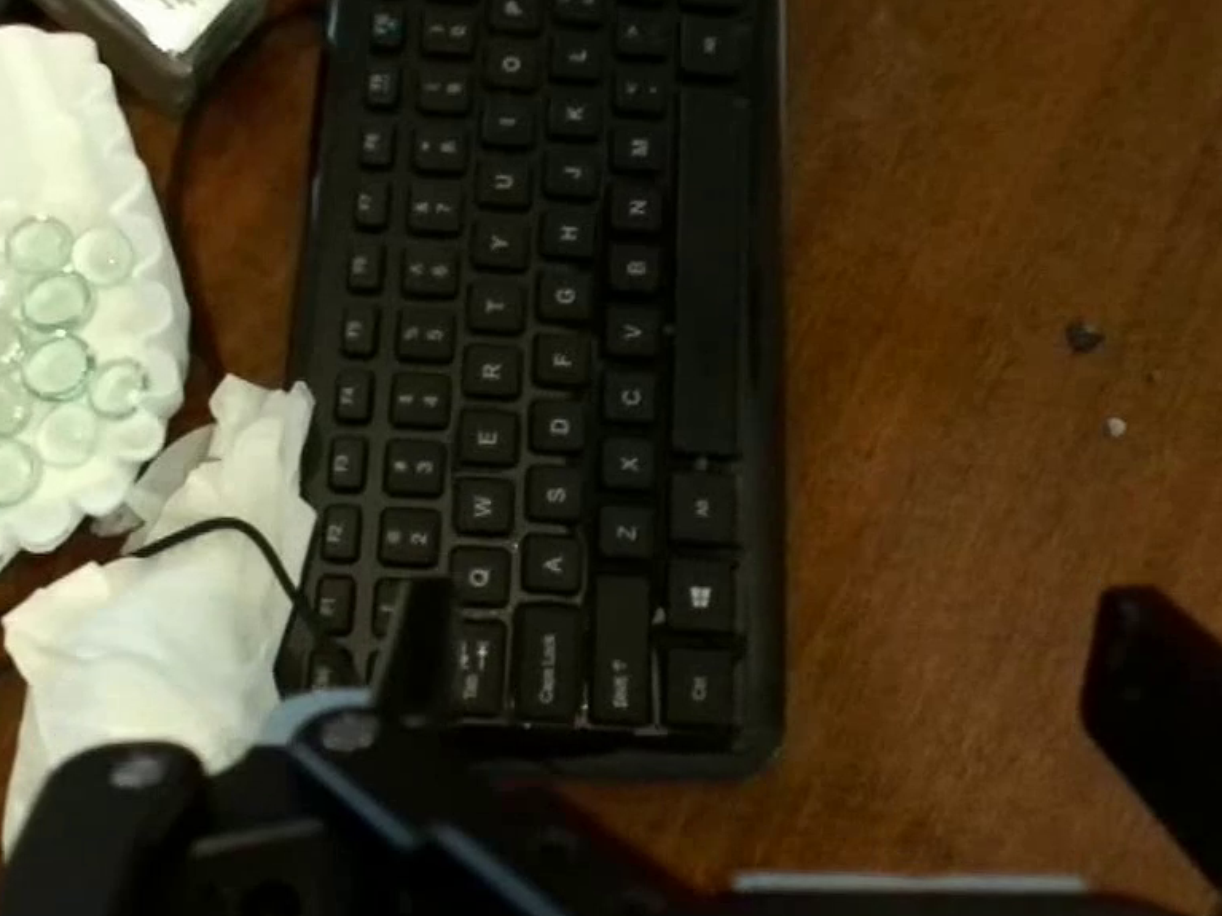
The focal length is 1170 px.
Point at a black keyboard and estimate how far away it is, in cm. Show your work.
Pixel: (536, 336)
Edges: (295, 348), (779, 348)
Span in pixels = 779 - 295 = 484 px
True span ≈ 13.4 cm
Depth = focal length × true span / span in pixels = 1170 × 13.4 / 484 = 32.4 cm
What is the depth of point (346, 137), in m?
0.337
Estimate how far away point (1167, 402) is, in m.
0.337
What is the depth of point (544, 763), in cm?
30.5
